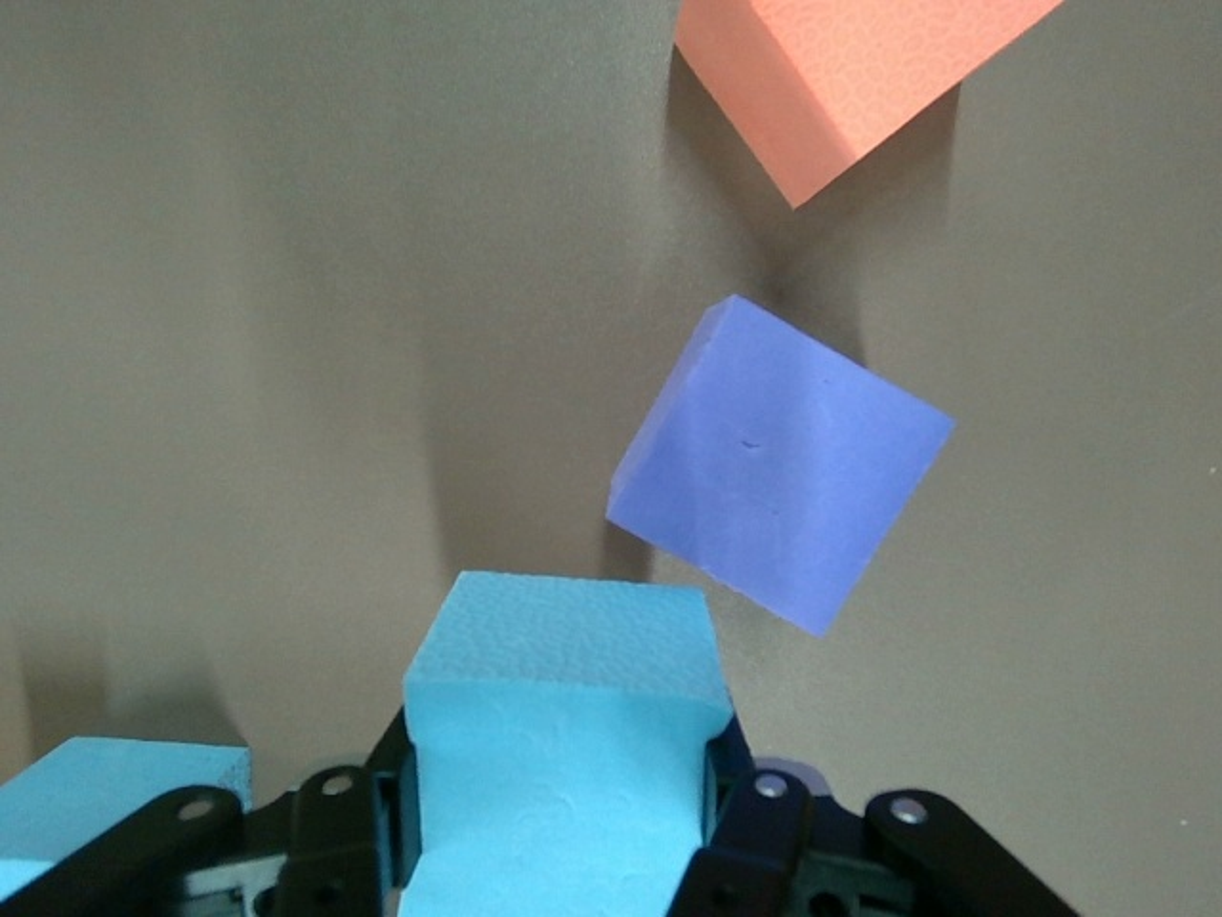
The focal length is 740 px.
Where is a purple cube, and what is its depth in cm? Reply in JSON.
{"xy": [779, 463], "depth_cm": 17.2}
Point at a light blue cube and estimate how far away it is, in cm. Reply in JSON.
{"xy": [564, 746], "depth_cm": 13.1}
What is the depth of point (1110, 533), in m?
0.234
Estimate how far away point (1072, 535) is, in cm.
23.5
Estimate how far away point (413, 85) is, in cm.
21.6
